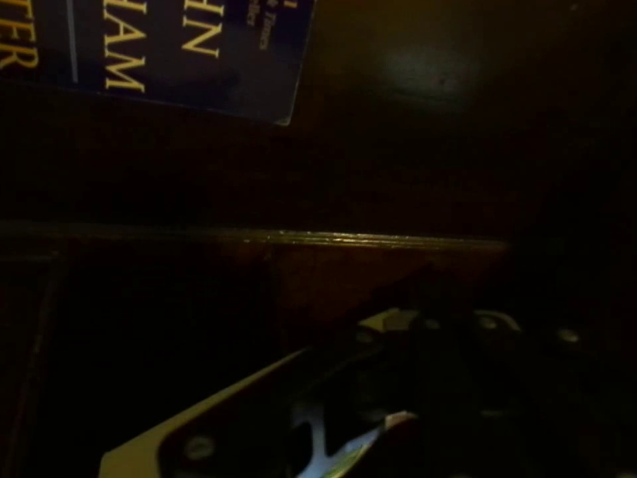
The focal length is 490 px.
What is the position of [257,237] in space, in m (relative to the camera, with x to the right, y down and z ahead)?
(-0.040, -0.001, 0.319)

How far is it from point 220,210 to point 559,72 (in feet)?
0.72

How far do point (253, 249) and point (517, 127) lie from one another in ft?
0.61

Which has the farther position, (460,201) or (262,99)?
(460,201)

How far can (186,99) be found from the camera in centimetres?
21.4

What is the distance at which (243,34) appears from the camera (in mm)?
199

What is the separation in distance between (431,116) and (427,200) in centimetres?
6.8

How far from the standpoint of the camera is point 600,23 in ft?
0.85

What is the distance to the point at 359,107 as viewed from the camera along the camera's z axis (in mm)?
270

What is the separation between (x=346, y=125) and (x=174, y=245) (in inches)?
5.02

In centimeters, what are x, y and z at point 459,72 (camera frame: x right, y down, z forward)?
(7.8, -9.2, 26.6)

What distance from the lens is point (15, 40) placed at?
0.19 m

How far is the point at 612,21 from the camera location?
0.26 meters

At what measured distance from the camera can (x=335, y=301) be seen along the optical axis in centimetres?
38.2

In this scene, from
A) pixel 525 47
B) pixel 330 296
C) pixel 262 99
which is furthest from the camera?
pixel 330 296

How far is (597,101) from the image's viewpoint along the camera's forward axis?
0.30 m

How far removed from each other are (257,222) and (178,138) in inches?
3.01

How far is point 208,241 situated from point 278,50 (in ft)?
0.46

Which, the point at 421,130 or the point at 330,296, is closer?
the point at 421,130

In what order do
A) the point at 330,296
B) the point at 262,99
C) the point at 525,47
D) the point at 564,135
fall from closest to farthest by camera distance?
the point at 262,99
the point at 525,47
the point at 564,135
the point at 330,296

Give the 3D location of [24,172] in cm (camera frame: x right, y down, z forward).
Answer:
(-14.9, -3.4, 25.7)

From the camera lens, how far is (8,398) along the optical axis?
217 mm

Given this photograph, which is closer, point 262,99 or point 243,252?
point 262,99
